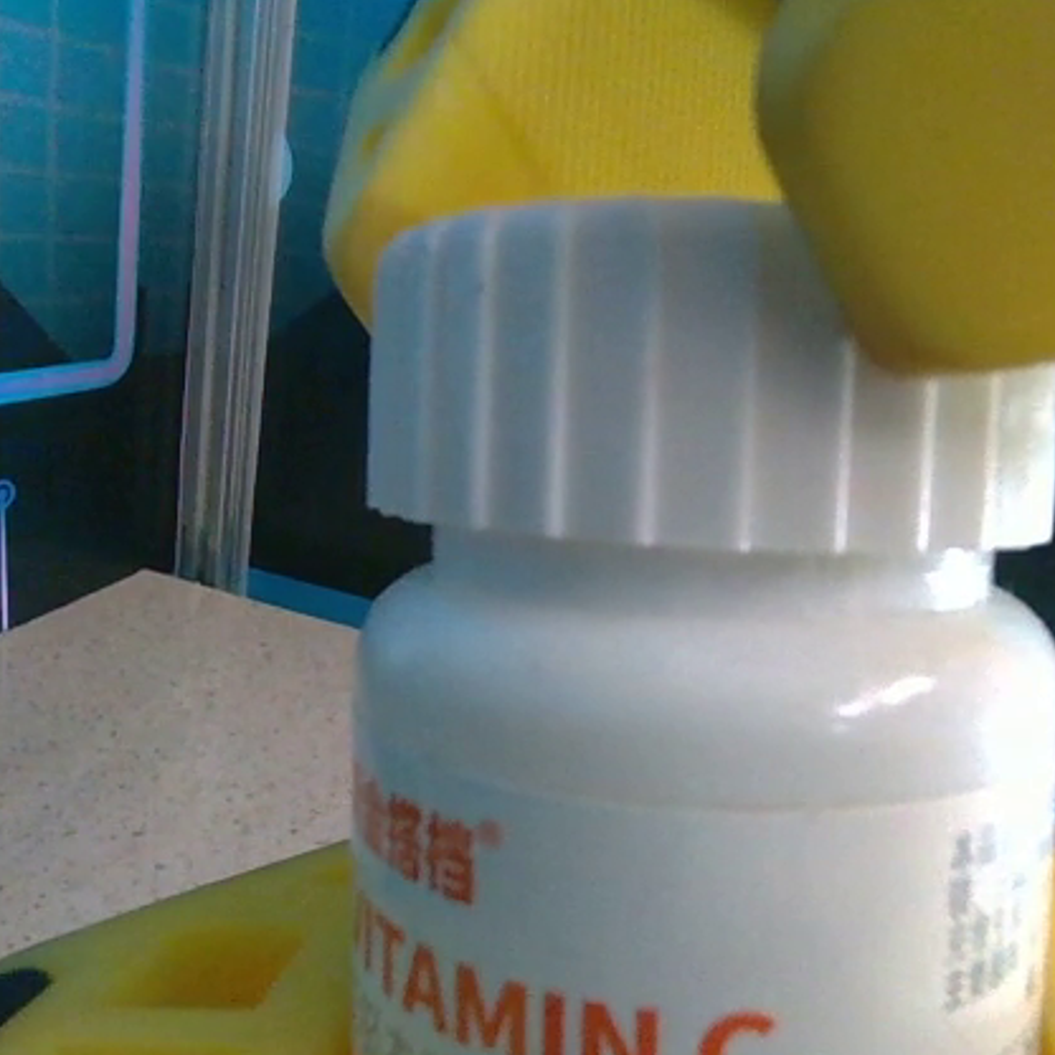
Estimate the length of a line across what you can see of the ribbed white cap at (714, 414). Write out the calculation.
True span: about 1.5 cm
Endpoints: (709, 549), (724, 202)
Span in pixels = sqrt((724 - 709)^2 + (549 - 202)^2) = 347 px
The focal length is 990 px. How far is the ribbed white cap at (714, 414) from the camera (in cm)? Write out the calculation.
Distance from the camera = focal length * true span / span in pixels = 990 * 1.5 / 347 = 4.3 cm
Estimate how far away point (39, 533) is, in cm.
59.2
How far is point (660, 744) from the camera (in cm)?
4.5
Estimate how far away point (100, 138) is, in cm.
56.3
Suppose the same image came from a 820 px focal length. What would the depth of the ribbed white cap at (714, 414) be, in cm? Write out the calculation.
Distance from the camera = focal length * true span / span in pixels = 820 * 1.5 / 347 = 3.5 cm
